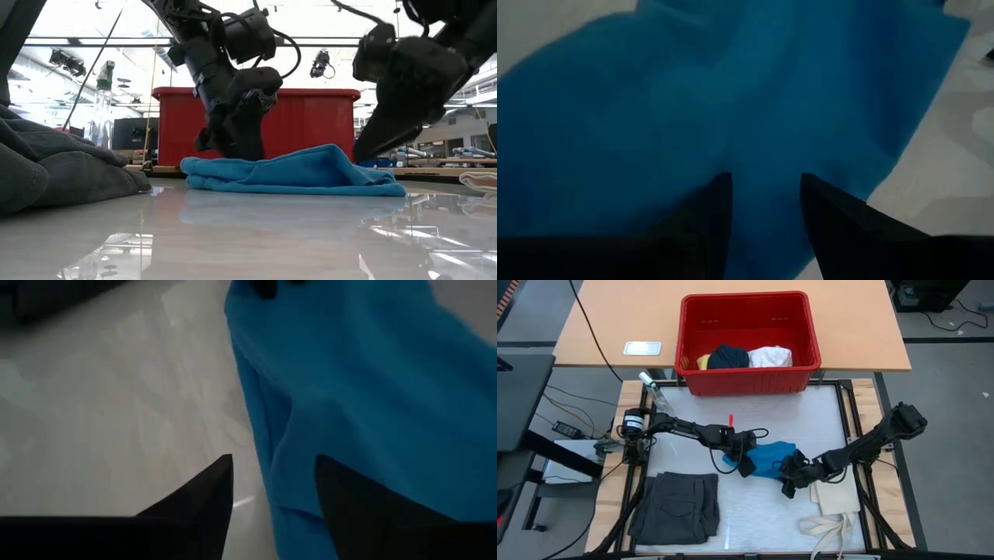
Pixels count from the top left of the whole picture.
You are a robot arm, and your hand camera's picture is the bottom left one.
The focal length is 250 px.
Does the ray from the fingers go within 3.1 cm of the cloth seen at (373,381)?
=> No
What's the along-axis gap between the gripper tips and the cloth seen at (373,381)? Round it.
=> For the fingertips to be even with the cloth seen at (373,381), the arm must advance 0.07 m.
